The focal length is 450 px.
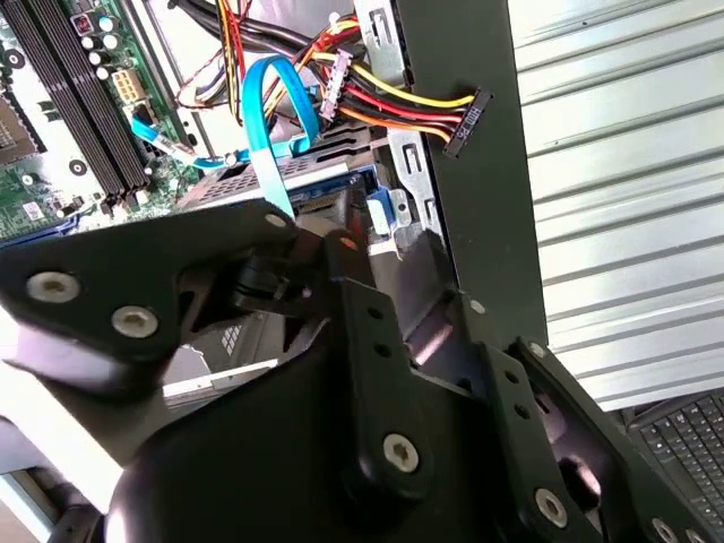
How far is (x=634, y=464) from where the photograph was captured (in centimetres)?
8.9

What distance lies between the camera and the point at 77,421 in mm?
61

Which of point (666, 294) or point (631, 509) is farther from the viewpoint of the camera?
point (666, 294)

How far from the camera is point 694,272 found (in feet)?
1.326

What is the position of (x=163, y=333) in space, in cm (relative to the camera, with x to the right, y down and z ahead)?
(-3.0, 1.0, 6.8)

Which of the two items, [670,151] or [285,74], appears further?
[670,151]

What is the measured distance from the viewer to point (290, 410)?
7.0 centimetres

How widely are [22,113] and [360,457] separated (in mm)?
374

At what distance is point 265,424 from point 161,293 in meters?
0.028

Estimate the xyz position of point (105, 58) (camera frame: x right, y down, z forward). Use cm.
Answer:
(-16.8, -13.9, 29.3)

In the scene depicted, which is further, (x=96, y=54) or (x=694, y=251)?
(x=694, y=251)

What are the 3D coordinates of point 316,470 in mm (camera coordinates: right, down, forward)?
(-6, 29, 64)

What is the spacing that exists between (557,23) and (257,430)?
34.5cm

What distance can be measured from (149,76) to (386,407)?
0.322 metres

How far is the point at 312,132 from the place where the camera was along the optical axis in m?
0.233

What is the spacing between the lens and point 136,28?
29.7 centimetres

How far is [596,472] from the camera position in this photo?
9.2 centimetres

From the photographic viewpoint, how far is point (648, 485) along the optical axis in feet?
0.280

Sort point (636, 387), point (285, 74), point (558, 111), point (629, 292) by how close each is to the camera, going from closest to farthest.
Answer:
1. point (285, 74)
2. point (558, 111)
3. point (629, 292)
4. point (636, 387)

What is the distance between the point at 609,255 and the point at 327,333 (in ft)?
1.249

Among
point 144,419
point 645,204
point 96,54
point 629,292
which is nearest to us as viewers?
point 144,419

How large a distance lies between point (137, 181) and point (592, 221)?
0.367 meters

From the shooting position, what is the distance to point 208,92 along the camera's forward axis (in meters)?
0.302
